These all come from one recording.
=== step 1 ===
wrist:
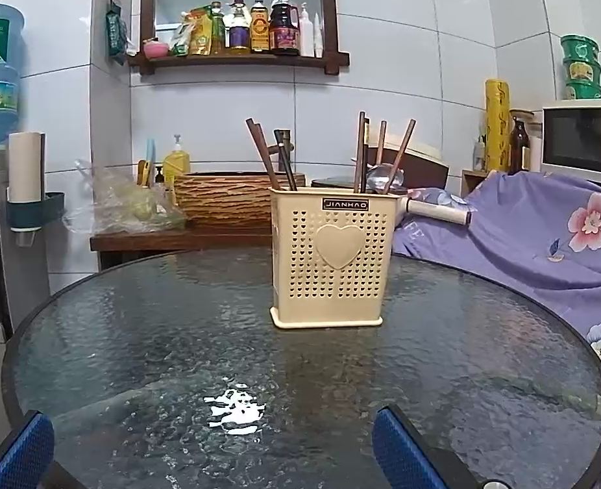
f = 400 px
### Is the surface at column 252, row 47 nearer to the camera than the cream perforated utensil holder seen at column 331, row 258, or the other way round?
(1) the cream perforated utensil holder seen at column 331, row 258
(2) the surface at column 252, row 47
1

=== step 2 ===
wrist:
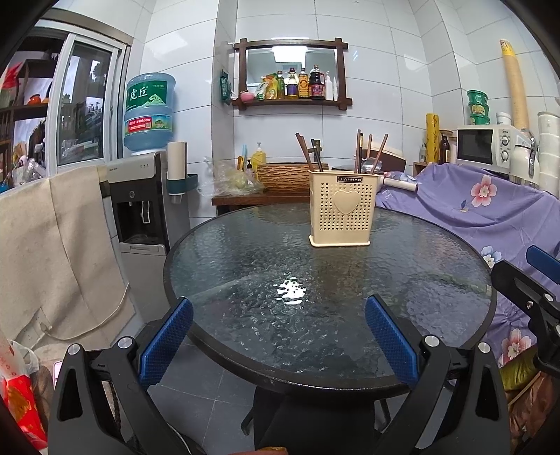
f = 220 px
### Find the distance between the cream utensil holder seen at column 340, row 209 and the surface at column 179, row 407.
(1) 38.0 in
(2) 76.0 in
1

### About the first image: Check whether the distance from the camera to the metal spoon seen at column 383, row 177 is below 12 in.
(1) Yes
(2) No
2

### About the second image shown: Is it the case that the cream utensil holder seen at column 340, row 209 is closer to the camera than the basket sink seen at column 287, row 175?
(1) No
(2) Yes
2

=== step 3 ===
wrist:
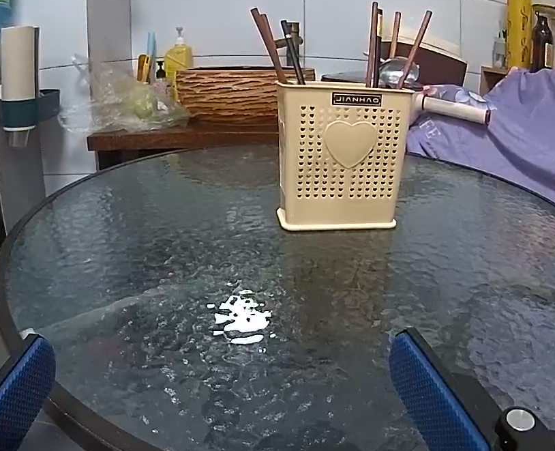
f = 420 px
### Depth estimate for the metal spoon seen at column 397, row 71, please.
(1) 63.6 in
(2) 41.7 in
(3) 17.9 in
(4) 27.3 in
3

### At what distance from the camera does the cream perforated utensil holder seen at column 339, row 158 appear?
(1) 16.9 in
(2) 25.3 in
1

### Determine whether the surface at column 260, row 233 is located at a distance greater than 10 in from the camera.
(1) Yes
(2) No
1

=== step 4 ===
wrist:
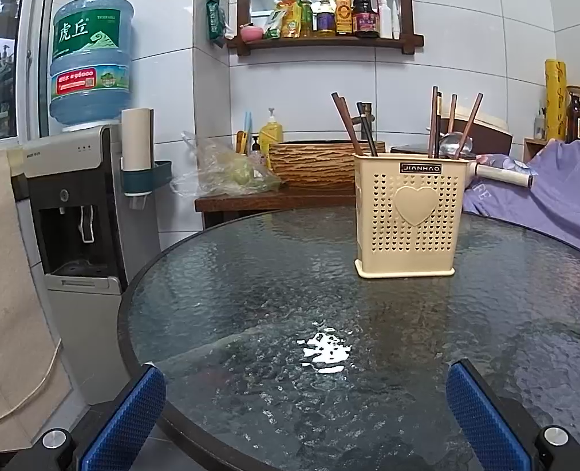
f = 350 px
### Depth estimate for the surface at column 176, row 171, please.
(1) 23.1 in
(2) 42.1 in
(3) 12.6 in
2

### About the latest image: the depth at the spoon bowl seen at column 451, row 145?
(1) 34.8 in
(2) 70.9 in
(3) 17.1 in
3

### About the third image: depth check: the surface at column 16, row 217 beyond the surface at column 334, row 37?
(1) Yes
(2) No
2

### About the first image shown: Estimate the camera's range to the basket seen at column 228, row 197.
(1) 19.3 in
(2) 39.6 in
2

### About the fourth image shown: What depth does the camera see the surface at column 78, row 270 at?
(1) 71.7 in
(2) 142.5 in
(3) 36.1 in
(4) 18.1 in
3

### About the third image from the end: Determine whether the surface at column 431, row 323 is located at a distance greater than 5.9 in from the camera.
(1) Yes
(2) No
1

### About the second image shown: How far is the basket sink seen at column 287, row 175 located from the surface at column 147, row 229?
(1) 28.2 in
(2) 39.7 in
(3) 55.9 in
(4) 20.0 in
1

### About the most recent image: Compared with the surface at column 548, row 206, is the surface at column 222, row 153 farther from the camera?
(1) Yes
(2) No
1

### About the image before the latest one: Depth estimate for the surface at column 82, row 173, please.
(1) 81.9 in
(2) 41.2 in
2

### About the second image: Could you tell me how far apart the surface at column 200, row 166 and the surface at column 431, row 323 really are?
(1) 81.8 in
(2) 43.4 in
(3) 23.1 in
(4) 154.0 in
2

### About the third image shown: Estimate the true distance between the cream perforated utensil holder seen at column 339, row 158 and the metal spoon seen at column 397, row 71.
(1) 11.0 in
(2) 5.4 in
2

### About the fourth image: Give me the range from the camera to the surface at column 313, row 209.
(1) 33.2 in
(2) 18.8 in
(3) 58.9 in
1

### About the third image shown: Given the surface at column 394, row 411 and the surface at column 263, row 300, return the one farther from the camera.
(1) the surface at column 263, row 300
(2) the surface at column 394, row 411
1

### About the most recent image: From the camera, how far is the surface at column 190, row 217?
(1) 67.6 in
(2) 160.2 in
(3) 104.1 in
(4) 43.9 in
4

